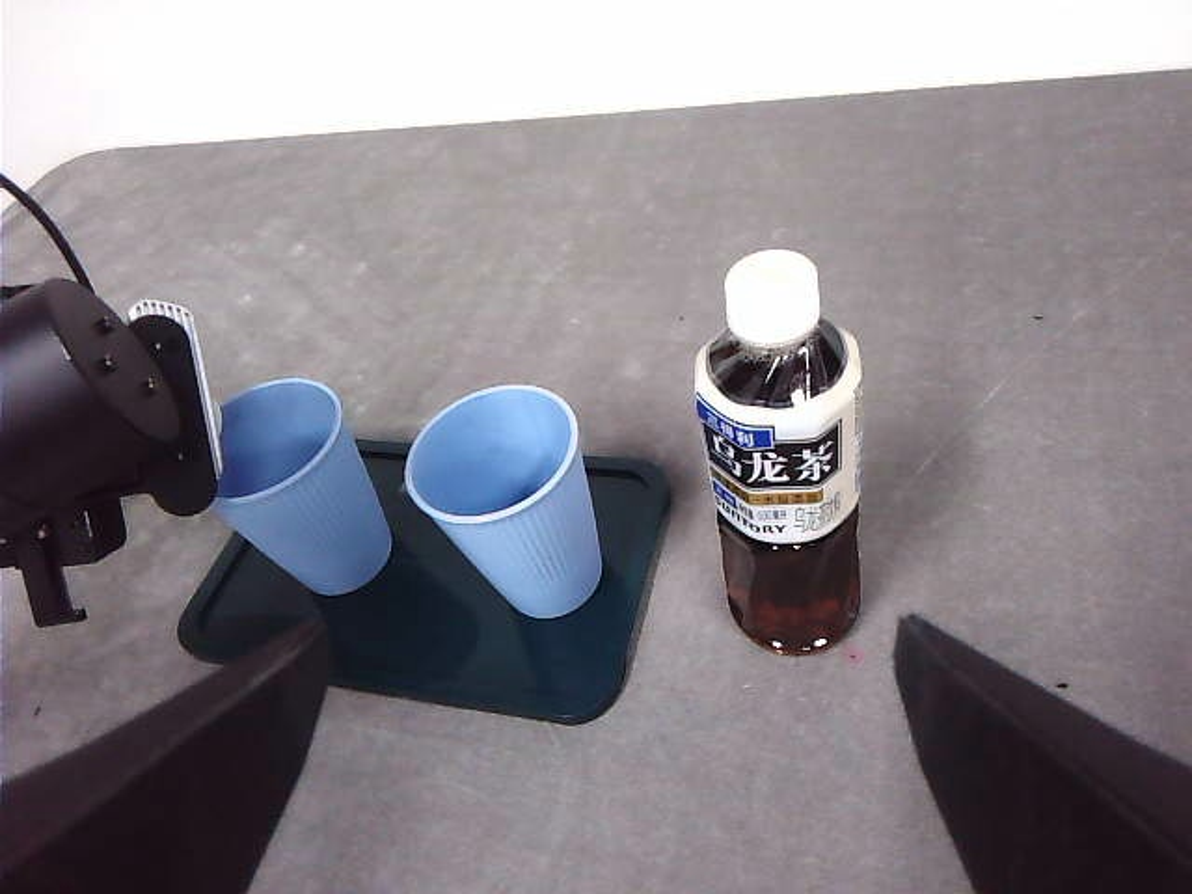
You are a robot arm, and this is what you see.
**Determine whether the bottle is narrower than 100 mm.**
yes

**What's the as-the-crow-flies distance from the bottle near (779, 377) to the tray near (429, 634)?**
258 mm

